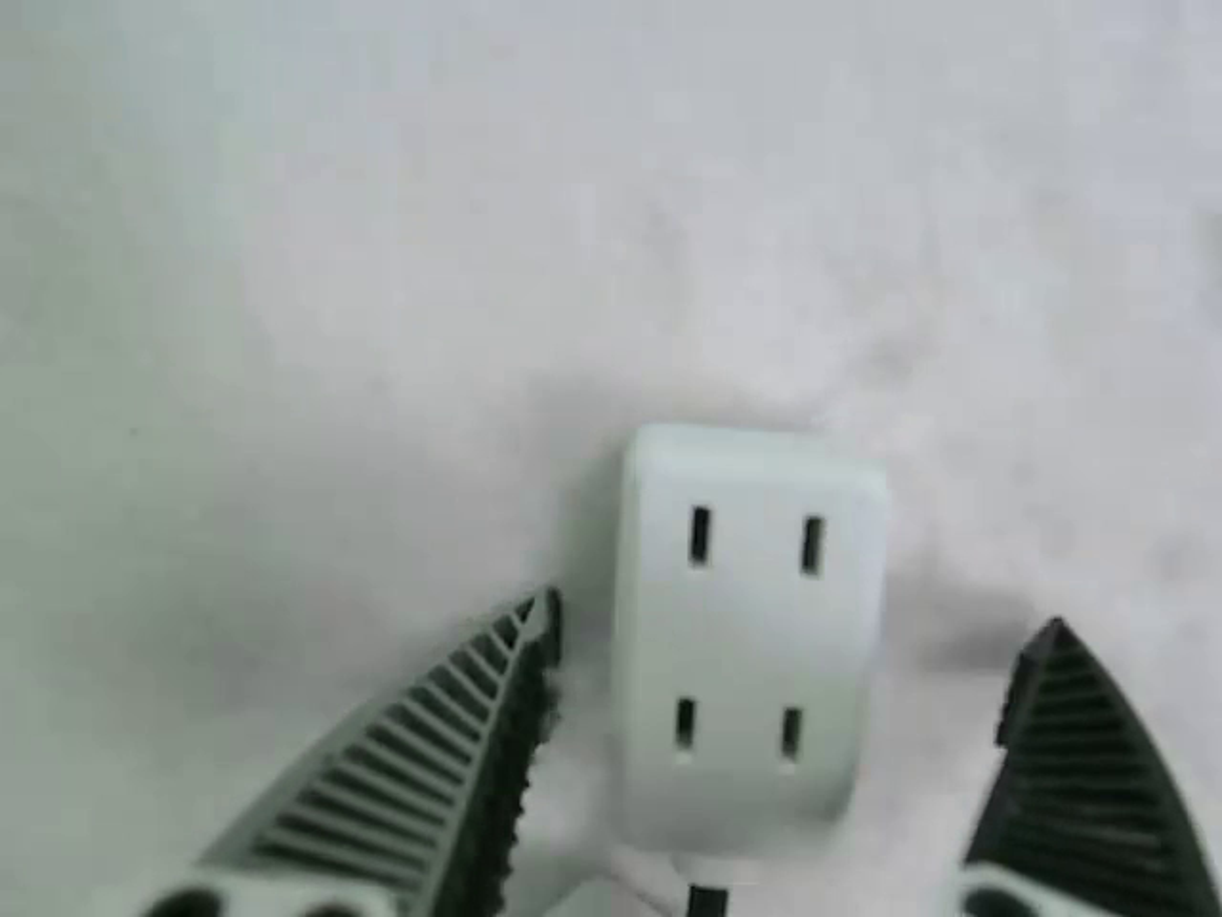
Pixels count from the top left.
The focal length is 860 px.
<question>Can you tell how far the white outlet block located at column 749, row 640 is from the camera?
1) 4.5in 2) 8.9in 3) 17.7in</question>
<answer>1</answer>
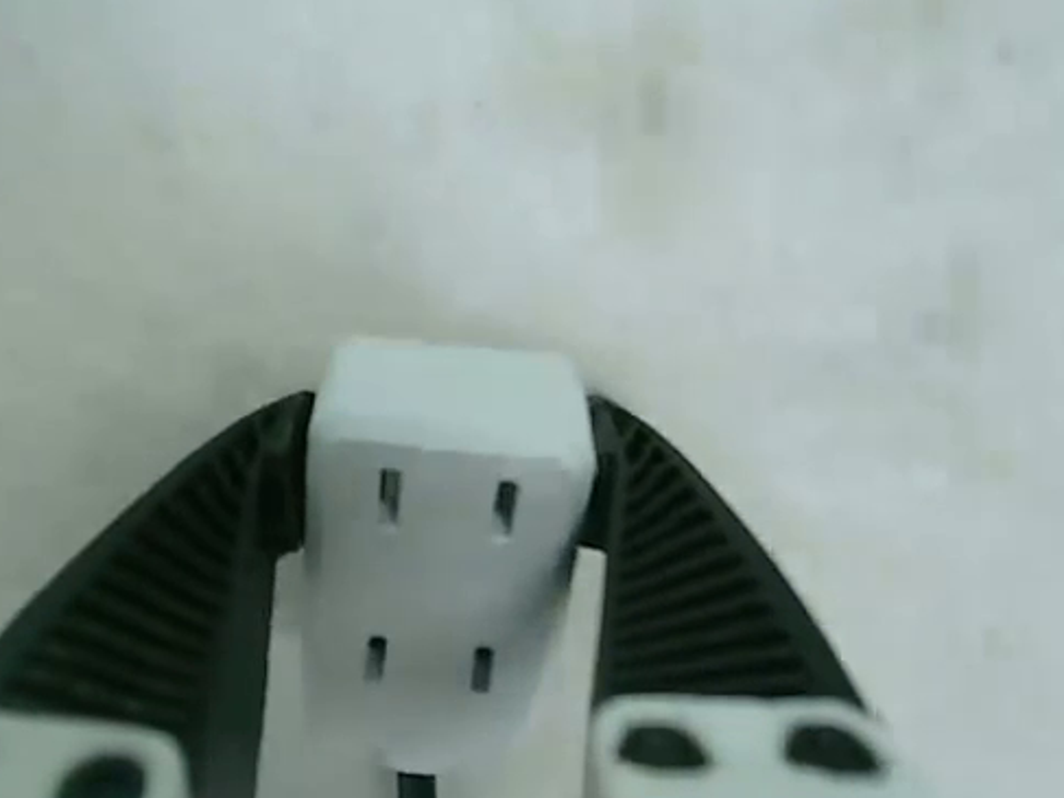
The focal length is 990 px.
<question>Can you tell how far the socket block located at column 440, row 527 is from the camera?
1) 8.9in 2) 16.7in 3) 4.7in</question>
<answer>3</answer>
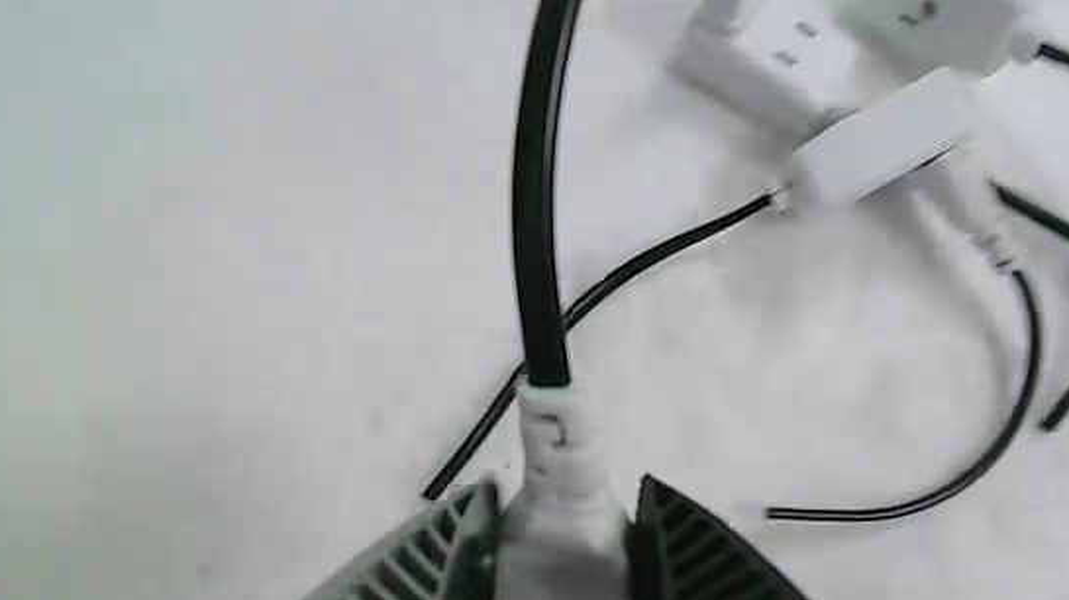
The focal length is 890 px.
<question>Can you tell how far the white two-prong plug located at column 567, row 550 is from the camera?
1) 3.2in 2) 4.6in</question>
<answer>2</answer>
